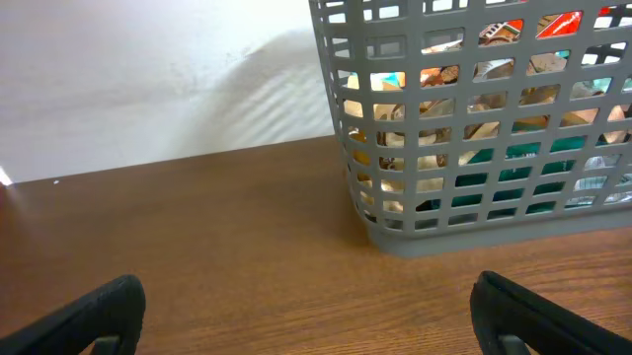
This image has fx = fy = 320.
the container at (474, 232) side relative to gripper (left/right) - Right
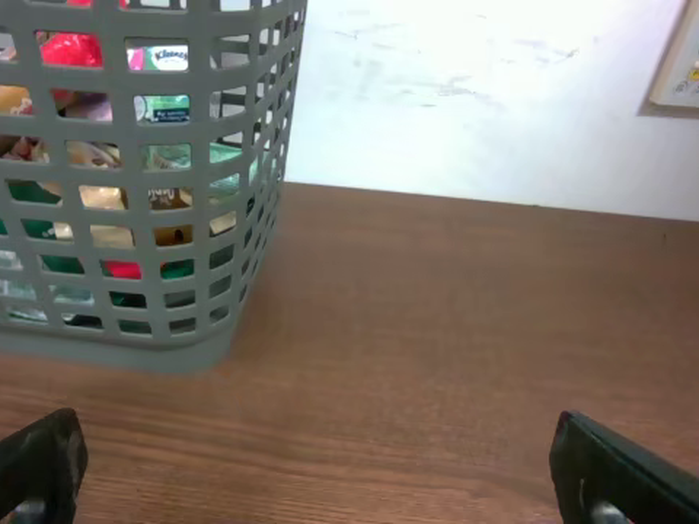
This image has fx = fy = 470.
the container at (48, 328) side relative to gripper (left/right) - Left
